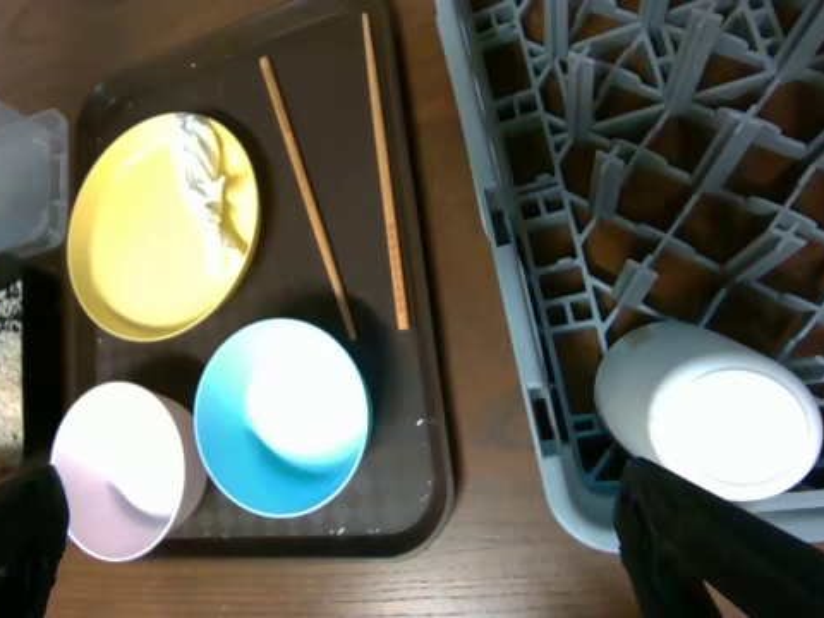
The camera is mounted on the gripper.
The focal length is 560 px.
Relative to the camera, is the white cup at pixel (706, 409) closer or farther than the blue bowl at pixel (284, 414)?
closer
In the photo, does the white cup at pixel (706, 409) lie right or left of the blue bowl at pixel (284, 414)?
right
